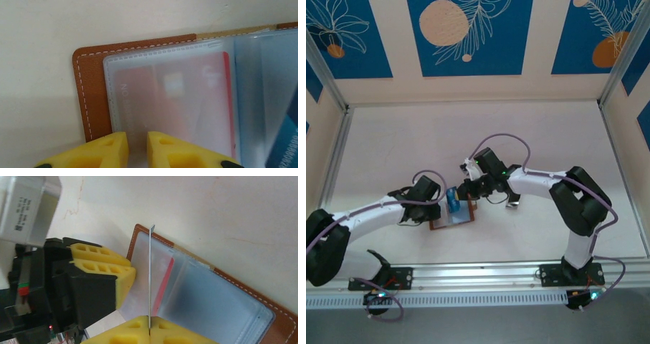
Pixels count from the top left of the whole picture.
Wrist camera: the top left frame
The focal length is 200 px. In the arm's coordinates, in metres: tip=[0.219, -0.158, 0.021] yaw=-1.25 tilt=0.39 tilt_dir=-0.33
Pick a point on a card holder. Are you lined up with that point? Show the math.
Card holder: pixel (89, 91)
Where the gripper would land: (134, 139)
Offset right in the image ≈ -0.019 m
Offset up in the image ≈ 0.023 m
Image right, in the arm's axes = (cos(yaw), sin(yaw)) = (cos(-1.25), sin(-1.25)) = (0.315, -0.949)
Image up, in the arm's axes = (-sin(yaw), cos(yaw)) = (0.949, 0.315)
Move = offset right × image right + offset up × image up = -0.019 × (0.315, -0.949) + 0.023 × (0.949, 0.315) = (0.016, 0.025) m
Goal = tip + move = (0.219, -0.158) + (0.016, 0.025) = (0.235, -0.133) m
Length of the move = √(0.016² + 0.025²) = 0.030 m
Lined up (within 0.02 m)? 0.030 ≥ 0.02, so no
